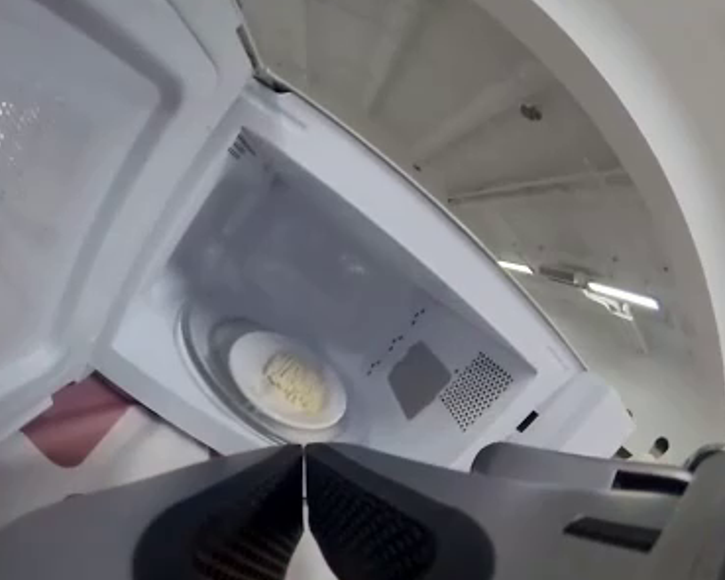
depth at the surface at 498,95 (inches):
93.6
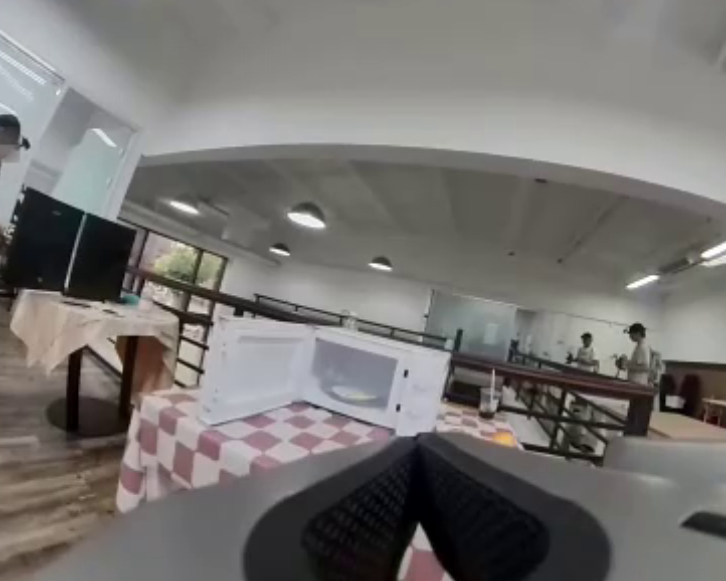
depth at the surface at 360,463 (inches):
3.3
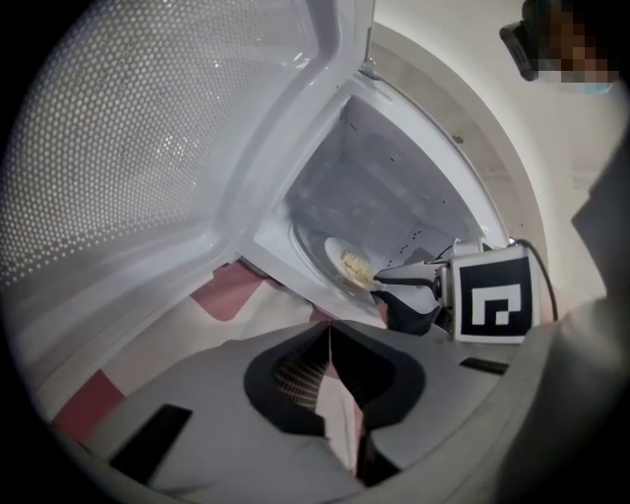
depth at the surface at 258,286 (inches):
6.6
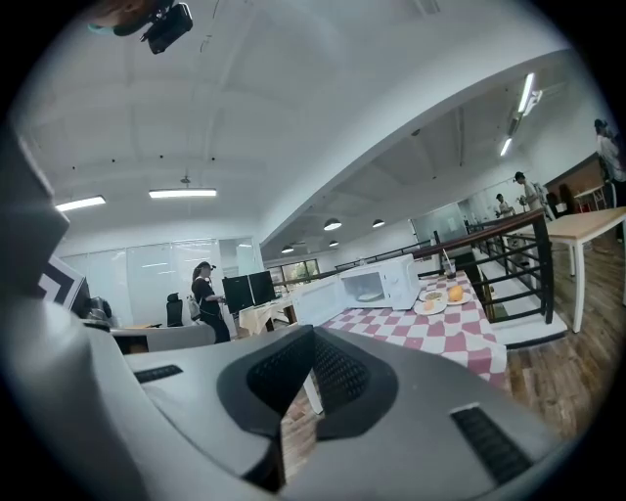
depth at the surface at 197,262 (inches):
111.5
